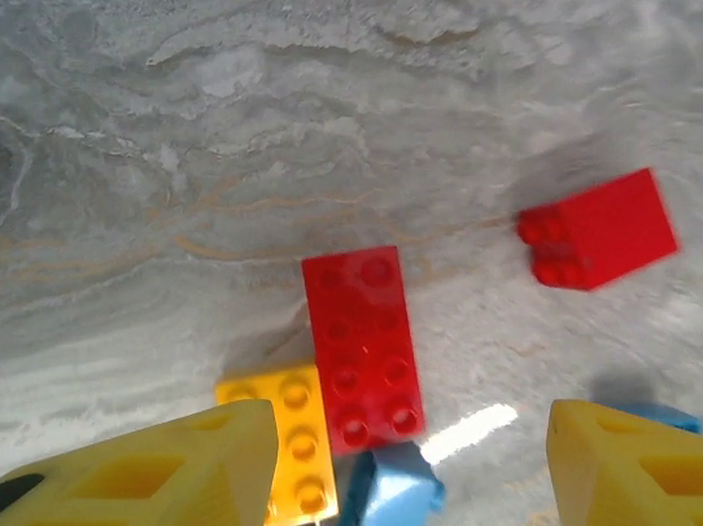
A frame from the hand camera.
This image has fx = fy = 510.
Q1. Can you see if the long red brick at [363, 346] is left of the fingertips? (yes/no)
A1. yes

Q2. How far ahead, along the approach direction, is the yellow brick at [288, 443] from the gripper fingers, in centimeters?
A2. 4.4 cm

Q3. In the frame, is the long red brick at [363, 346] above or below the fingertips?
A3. above

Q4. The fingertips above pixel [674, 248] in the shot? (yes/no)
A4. no

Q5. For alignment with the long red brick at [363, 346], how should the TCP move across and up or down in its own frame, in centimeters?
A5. left: 1.5 cm / down: 3.1 cm

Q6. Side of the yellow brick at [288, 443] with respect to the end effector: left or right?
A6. left

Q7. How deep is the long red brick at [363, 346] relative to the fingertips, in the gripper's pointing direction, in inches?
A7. 2.5 in

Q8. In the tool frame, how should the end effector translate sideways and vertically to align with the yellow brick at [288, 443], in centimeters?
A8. left: 3.8 cm / down: 5.4 cm

